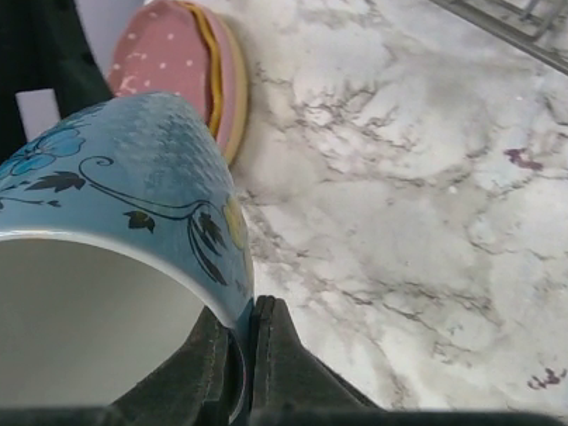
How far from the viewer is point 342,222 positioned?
1.474 ft

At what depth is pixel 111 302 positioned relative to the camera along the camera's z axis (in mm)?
169

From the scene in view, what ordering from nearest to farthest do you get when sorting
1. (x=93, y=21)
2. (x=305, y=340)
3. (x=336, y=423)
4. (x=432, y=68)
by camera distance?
1. (x=336, y=423)
2. (x=432, y=68)
3. (x=305, y=340)
4. (x=93, y=21)

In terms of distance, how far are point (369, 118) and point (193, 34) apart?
0.630ft

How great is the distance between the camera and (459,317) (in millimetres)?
372

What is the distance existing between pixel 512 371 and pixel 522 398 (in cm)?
1.7

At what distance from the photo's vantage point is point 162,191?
124 mm

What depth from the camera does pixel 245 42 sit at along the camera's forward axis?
542 millimetres

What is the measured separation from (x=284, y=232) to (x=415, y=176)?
0.478 feet

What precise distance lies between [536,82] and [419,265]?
14.2 centimetres

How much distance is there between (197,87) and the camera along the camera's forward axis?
506 millimetres

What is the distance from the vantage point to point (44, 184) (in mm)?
114

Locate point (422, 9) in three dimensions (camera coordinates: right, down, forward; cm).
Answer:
(9.8, -14.4, 39.5)

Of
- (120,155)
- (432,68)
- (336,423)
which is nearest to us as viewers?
(336,423)

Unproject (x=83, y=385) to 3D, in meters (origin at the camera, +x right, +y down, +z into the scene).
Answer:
(-0.057, 0.049, 0.153)

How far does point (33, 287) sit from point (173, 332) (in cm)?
4.3

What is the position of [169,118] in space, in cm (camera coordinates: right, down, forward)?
(-3.4, -2.8, 16.6)

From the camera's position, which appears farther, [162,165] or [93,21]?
[93,21]

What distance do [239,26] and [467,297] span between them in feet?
1.124

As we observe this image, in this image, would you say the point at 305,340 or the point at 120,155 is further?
the point at 305,340

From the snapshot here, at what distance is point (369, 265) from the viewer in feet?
1.408

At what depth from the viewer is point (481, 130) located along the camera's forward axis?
14.22 inches

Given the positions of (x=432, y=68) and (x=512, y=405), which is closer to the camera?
(x=512, y=405)
